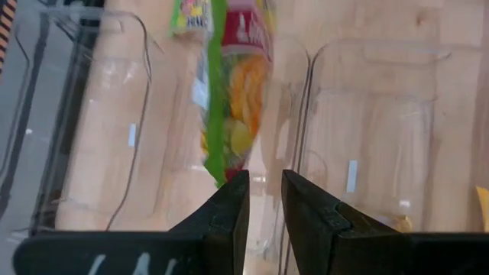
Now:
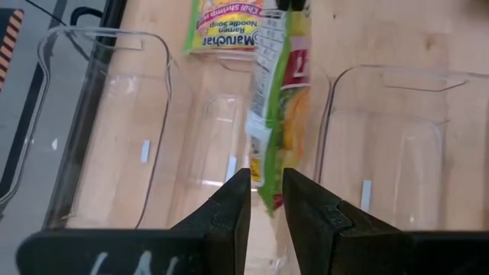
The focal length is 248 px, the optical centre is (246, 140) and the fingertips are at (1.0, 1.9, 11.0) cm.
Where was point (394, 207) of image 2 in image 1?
[382, 189]
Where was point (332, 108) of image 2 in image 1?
[315, 87]
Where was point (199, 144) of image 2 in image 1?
[185, 128]
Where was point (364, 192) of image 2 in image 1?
[350, 173]
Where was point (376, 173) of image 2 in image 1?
[362, 154]
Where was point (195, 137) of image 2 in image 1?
[180, 120]
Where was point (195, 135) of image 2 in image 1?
[180, 118]
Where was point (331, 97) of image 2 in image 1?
[310, 74]
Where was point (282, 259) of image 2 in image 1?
[268, 241]
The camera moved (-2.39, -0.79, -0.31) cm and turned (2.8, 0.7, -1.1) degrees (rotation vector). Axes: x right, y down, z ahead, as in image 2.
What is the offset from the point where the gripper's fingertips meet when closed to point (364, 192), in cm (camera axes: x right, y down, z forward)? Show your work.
Match in image 1: (350, 173)
Lens distortion: small
With the camera's turn undone = (350, 173) rotated by (-2.8, -0.7, 1.1) degrees = (346, 187)
Shift in x = 346 − 364 = -18 px
Pixels from centre = 346 − 246 = 100 px
Depth = (focal length × move right − pixels from centre × move ahead) ÷ shift = (248 × (-2.39) − 100 × (-0.31)) ÷ (-18) = (-592.72 − (-31)) ÷ (-18) = -561.72 ÷ (-18) = 31.2 cm
Right of the camera ≈ 15.0 cm
Down from the camera ≈ 6.7 cm
Offset = (right, down, depth) − fingertips = (15.0, 6.7, 31.2) − (1.0, 1.9, 11.0) = (14.0, 4.8, 20.2) cm
Would the fingertips close on that exact spot? no
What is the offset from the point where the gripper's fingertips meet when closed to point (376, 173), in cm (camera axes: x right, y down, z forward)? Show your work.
Match in image 1: (362, 154)
Lens distortion: small
With the camera's turn undone = (362, 154) rotated by (-2.8, -0.7, 1.1) degrees = (358, 168)
Shift in x = 358 − 376 = -18 px
Pixels from centre = 358 − 246 = 112 px
Depth = (focal length × move right − pixels from centre × move ahead) ÷ shift = (248 × (-2.39) − 112 × (-0.31)) ÷ (-18) = (-592.72 − (-34.72)) ÷ (-18) = -558 ÷ (-18) = 31.0 cm
Right of the camera = (x − centre x) × depth ÷ focal length = (376 − 246) × 31.0 ÷ 248 = 16.2 cm
Down from the camera = (y − centre y) × depth ÷ focal length = (173 − 140) × 31.0 ÷ 248 = 4.1 cm
Offset = (right, down, depth) − fingertips = (16.2, 4.1, 31.0) − (1.0, 1.9, 11.0) = (15.2, 2.2, 20.0) cm
Would the fingertips close on that exact spot? no
